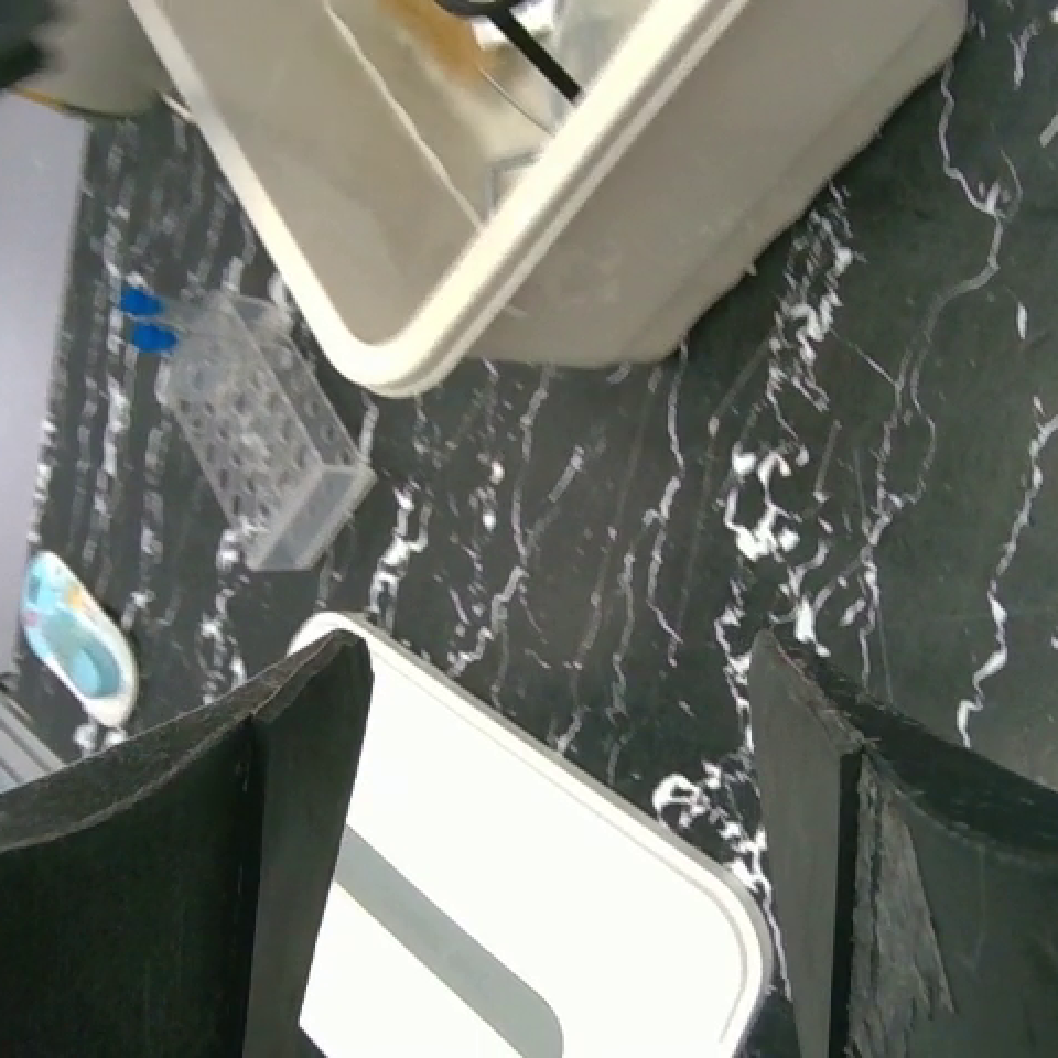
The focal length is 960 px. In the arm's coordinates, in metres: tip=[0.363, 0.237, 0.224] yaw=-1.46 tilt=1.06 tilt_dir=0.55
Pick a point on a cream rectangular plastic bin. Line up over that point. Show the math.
Cream rectangular plastic bin: at (748, 89)
Going straight down, the gripper lands at: (951, 606)
Error right in the picture ≈ -0.019 m
Error up in the picture ≈ 0.139 m
Picture right, in the arm's axes = (cos(yaw), sin(yaw)) = (cos(-1.46), sin(-1.46)) = (0.111, -0.994)
Picture up, in the arm's axes = (-sin(yaw), cos(yaw)) = (0.994, 0.111)
Move = error right × picture right + error up × picture up = -0.019 × (0.111, -0.994) + 0.139 × (0.994, 0.111) = (0.136, 0.034) m
New position = tip + move = (0.363, 0.237) + (0.136, 0.034) = (0.499, 0.271) m
Distance to move = √(0.136² + 0.034²) = 0.140 m
Lined up before moving (within 0.02 m)? 0.140 ≥ 0.02, so no
